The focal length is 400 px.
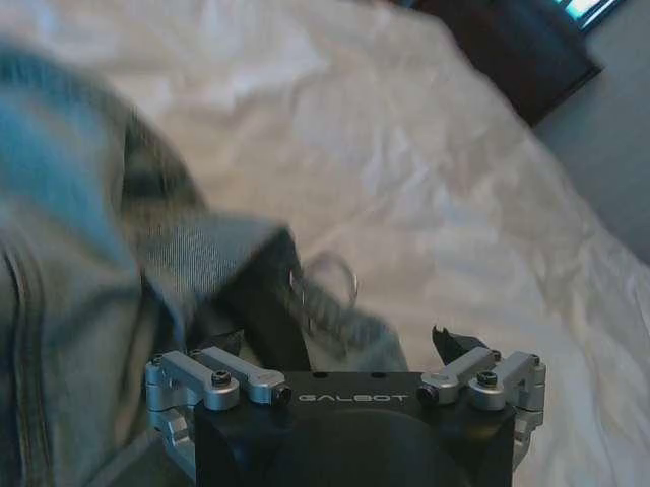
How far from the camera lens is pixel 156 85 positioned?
378 millimetres

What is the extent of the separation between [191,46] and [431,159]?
1.199 feet

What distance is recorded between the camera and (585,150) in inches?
110.79

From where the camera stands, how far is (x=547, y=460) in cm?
42.5

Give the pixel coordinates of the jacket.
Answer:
(90, 254)

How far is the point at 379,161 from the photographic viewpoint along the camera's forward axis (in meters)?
0.543

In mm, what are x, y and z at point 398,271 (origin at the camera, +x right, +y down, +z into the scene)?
(92, 30, 466)

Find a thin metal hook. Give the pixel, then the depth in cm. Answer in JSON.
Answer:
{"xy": [329, 278], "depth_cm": 37.6}

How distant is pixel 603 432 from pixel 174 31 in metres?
0.704

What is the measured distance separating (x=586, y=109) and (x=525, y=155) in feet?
7.252

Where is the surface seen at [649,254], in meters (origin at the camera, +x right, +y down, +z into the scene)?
(2.370, 0.059, 2.831)

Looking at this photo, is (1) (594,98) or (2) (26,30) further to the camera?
(1) (594,98)

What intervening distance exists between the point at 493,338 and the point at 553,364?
0.097 m

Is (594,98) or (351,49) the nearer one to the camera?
(351,49)

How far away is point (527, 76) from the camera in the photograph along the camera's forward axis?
95.80 inches

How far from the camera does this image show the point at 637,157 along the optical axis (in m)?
2.679

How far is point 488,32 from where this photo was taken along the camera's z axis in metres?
2.456

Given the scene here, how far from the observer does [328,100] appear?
21.02 inches

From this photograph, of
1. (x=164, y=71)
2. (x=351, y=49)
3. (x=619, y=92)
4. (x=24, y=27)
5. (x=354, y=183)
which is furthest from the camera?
(x=619, y=92)
